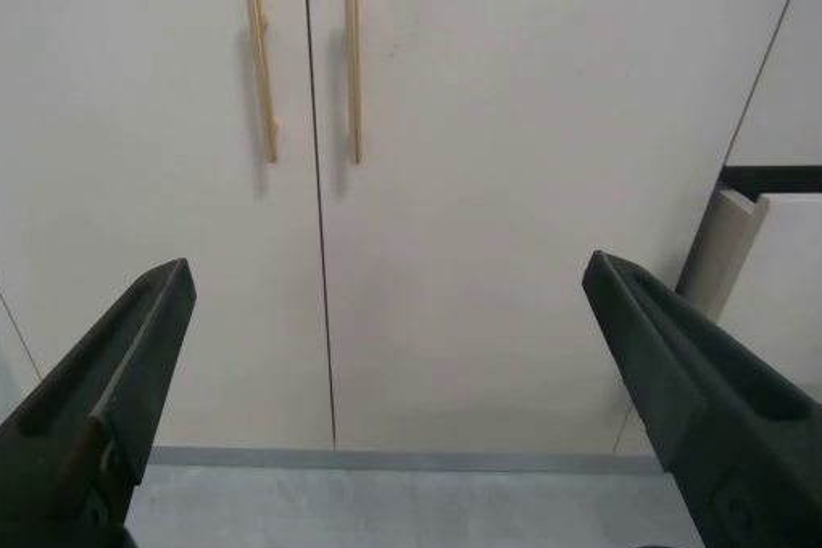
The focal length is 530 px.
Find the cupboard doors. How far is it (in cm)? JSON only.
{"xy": [485, 210], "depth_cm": 52.3}
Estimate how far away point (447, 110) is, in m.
0.469
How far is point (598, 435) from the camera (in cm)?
70.1
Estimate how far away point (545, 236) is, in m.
0.538
